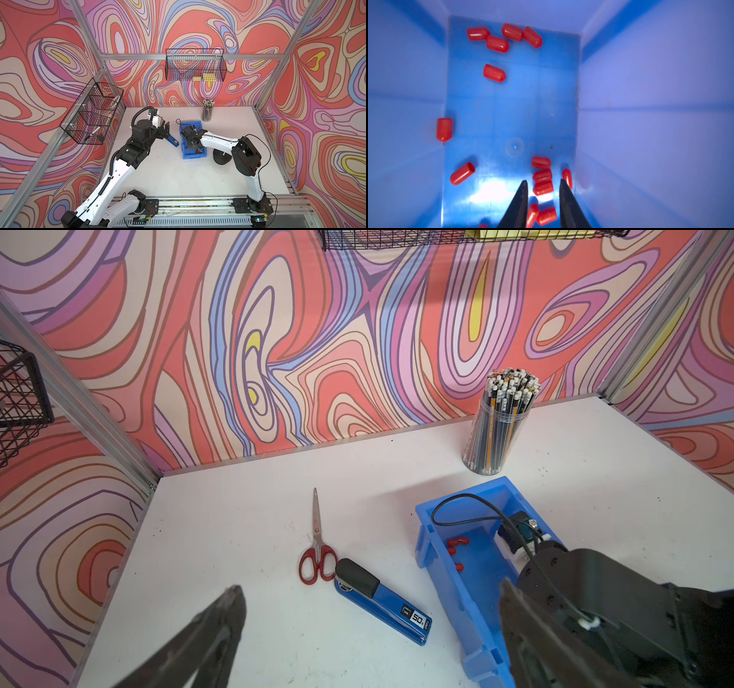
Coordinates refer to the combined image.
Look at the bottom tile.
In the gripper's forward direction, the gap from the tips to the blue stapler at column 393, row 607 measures 6.2 inches.
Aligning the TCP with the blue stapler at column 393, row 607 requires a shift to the right.
